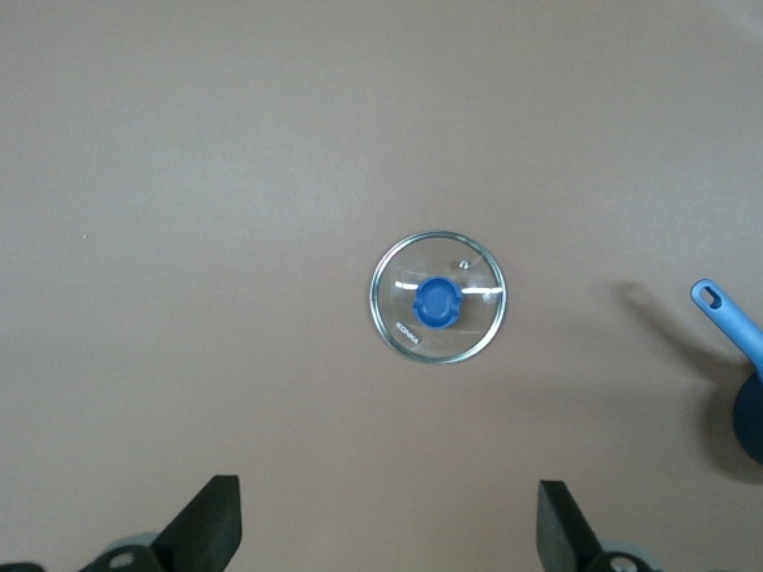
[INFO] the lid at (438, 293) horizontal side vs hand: right
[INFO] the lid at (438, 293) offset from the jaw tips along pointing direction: 0.43 m
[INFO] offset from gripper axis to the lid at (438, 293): right 0.03 m and up 0.05 m
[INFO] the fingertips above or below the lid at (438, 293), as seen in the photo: below
